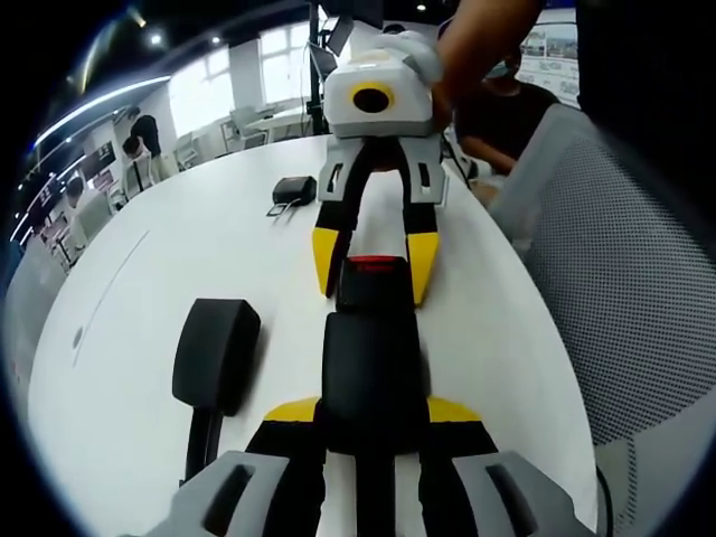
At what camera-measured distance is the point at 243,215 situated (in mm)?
270

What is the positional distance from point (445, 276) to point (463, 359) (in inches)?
2.86

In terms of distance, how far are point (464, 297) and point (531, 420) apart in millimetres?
104

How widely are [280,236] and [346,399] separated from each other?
18.7 cm

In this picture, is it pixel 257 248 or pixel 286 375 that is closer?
pixel 286 375

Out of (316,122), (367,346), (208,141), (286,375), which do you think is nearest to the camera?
(367,346)

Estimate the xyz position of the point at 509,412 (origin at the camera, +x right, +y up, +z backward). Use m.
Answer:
(0.085, -0.077, -0.109)

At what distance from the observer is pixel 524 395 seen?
11.4 centimetres

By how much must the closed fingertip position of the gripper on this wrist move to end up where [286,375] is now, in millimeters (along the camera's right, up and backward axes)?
(-53, 3, -17)

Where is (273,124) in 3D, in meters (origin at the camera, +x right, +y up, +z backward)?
(-0.767, 1.299, -1.493)

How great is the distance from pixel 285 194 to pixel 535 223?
0.287m

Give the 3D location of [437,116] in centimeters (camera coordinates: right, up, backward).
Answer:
(5.8, 13.9, -15.4)

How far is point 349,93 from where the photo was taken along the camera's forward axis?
0.386ft

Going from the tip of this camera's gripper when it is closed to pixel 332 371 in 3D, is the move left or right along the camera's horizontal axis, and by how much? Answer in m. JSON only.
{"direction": "left", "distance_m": 0.020}

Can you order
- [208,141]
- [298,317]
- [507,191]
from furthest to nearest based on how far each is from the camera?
[208,141] → [507,191] → [298,317]

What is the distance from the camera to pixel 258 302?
0.563 feet

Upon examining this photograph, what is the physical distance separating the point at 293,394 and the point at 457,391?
0.316ft

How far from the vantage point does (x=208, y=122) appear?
110.23 inches

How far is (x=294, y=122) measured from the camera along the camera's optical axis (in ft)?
4.842

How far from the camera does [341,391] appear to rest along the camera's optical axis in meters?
0.097

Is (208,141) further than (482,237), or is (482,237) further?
(208,141)

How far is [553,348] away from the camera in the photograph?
0.435 feet

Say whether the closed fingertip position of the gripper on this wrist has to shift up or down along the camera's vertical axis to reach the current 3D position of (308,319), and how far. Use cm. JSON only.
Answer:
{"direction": "up", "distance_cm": 3.4}

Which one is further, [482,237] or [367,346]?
[482,237]

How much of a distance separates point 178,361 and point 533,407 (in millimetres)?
223

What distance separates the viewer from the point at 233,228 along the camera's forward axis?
9.79 inches

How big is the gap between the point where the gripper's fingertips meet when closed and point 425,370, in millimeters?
37
